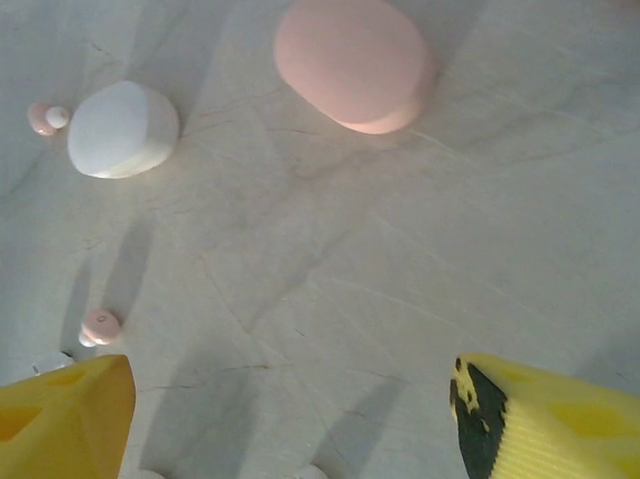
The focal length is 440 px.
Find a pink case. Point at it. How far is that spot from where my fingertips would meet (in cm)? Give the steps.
Where the fingertips would meet: pixel (291, 377), depth ≈ 9.3 cm
Pink case: pixel (355, 57), depth ≈ 14.6 cm
Forward = object depth − fingertip depth = 14.6 − 9.3 = 5.3 cm
Right of the fingertips ≈ 2.2 cm
Down from the fingertips ≈ -8.6 cm
Total distance = √(forward² + right² + down²) = √(5.3² + 2.2² + (-8.6)²) = 10.3 cm
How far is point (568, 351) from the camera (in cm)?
13.4
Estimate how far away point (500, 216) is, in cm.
14.5
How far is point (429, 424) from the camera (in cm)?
15.3
